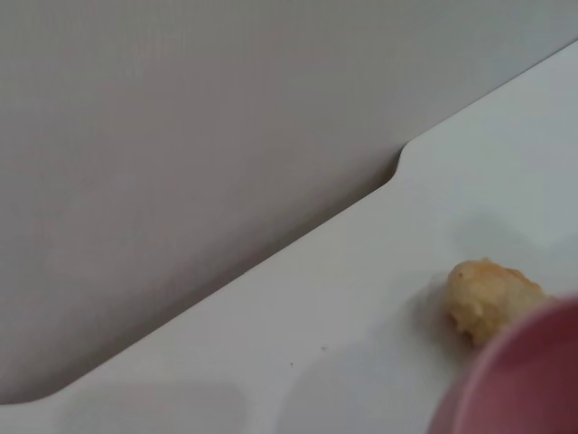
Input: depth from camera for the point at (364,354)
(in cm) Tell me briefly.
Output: Seen from the camera, the point at (364,354) lies at a depth of 36.5 cm.
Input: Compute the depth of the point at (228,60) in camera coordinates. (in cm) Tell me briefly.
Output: From where the picture was taken, the point at (228,60) is about 29.4 cm away.
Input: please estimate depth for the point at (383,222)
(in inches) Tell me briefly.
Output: The point at (383,222) sits 17.4 in from the camera.
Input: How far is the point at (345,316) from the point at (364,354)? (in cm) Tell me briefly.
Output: distance from the point at (345,316) to the point at (364,354) is roughly 3.1 cm
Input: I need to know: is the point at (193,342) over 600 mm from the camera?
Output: No
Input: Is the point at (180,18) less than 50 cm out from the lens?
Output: Yes
